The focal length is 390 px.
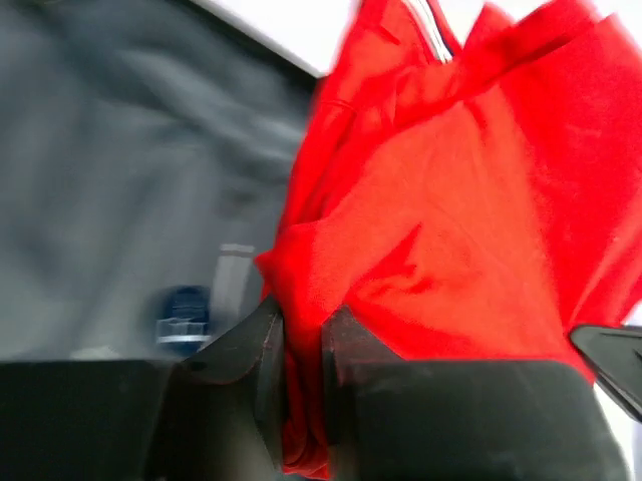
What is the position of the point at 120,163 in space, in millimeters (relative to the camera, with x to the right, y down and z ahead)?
(-201, -82, 386)

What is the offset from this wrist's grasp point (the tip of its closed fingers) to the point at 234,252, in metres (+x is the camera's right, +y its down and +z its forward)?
(-0.089, -0.010, 0.264)

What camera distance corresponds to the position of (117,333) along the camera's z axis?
9.4 cm

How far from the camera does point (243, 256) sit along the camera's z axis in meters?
0.42

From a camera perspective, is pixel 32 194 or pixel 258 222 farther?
pixel 258 222

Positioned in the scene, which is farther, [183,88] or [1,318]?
[183,88]

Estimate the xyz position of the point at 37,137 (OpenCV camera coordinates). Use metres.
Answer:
(-0.235, -0.089, 0.319)

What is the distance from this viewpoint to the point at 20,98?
0.29m

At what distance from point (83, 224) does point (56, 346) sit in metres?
0.11

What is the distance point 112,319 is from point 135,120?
0.20 m

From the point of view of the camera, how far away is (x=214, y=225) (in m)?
0.41

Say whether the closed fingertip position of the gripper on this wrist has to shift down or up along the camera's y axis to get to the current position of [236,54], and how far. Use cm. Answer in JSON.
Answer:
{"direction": "up", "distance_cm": 20.2}

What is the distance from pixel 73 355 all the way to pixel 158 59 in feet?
1.25

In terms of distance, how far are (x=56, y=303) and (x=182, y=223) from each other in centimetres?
12.6

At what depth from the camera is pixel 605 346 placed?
0.23m

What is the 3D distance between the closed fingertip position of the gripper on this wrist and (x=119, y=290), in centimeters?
27.0

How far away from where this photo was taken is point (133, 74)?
38.5 centimetres

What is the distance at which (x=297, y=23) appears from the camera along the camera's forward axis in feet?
1.56

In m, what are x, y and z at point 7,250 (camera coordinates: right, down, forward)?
(-0.249, 0.003, 0.305)

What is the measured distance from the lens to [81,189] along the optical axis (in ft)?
1.18

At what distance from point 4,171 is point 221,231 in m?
0.18

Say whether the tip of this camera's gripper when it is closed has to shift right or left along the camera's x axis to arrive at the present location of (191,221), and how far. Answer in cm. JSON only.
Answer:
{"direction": "left", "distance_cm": 12.8}

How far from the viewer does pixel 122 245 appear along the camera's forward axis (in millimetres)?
363

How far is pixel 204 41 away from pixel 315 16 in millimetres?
167
